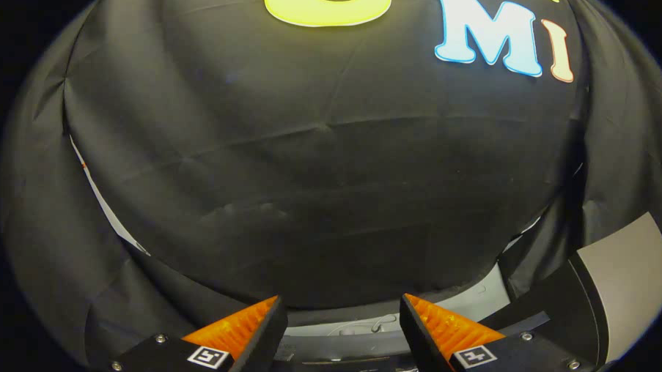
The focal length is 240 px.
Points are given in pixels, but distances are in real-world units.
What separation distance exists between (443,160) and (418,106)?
0.190 meters

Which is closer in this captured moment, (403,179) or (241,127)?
(241,127)

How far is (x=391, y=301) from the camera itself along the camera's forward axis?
96.7cm

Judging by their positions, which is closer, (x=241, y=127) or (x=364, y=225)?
(x=241, y=127)

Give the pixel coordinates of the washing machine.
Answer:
(337, 367)

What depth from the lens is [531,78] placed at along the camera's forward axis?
451 millimetres

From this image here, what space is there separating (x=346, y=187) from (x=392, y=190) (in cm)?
13.2

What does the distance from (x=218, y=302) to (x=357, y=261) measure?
20.54 inches

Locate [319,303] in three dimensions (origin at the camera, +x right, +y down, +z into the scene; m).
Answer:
(-0.057, 0.556, 0.884)

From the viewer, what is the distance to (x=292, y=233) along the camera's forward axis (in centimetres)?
65.1

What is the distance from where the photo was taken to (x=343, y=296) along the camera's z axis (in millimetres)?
881

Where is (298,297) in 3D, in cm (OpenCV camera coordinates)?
(-13.3, 49.2, 83.1)

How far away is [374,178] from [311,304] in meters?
0.665

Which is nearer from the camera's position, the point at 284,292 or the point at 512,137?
the point at 512,137

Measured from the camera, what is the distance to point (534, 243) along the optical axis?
923 millimetres

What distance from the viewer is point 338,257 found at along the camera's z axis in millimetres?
741

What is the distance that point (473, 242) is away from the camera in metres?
0.826

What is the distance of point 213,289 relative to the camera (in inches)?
26.50
